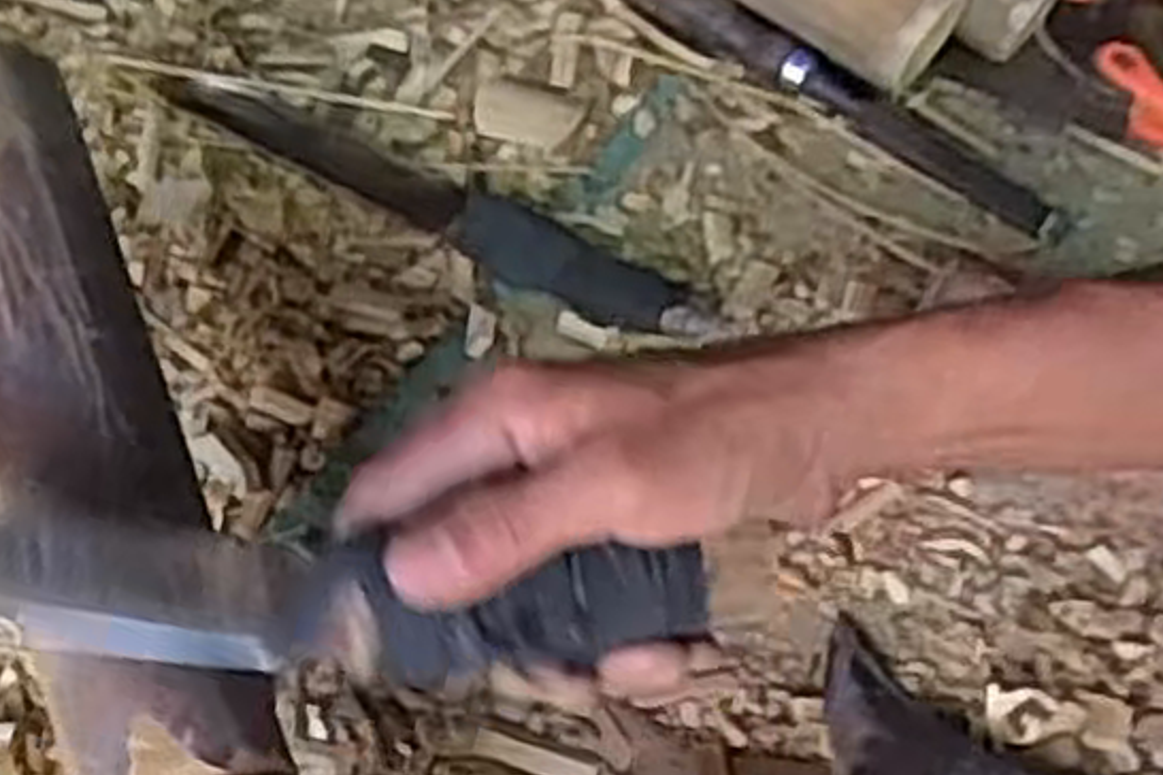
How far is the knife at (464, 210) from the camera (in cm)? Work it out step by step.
Edges: (179, 79), (699, 335)
Physical span across the line of sight ≈ 25.7 cm
Span in the image = √((699 − 179)² + (335 − 79)²) = 580 px
Focal length ≈ 1550 px
Depth = focal length × physical span ÷ span in the image = 1550 × 25.7 ÷ 580 = 68.7 cm
